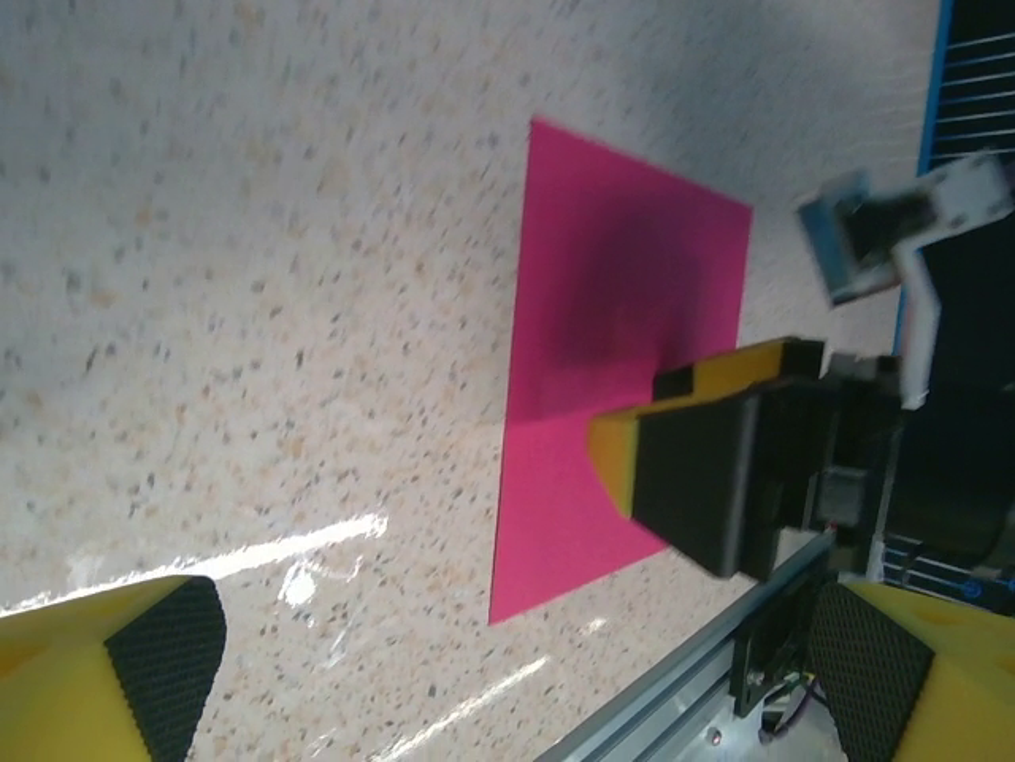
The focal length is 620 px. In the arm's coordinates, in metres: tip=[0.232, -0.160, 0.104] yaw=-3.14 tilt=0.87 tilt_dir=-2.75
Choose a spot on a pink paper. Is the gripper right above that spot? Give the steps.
Pink paper: pixel (631, 250)
Going straight down, the gripper lands at: (239, 467)
Offset right in the picture ~ 0.176 m
Offset up in the picture ~ 0.059 m
Picture right, in the arm's axes = (cos(yaw), sin(yaw)) = (cos(-3.14), sin(-3.14)) = (-1.000, -0.002)
Picture up, in the arm's axes = (-sin(yaw), cos(yaw)) = (0.002, -1.000)
Move = offset right * picture right + offset up * picture up = 0.176 * (-1.000, -0.002) + 0.059 * (0.002, -1.000) = (-0.176, -0.059) m
Target = tip + move = (0.232, -0.160) + (-0.176, -0.059) = (0.056, -0.219) m
Length of the move = sqrt((-0.176)**2 + (-0.059)**2) = 0.186 m
Lined up (within 0.02 m)? 0.186 >= 0.02, so no
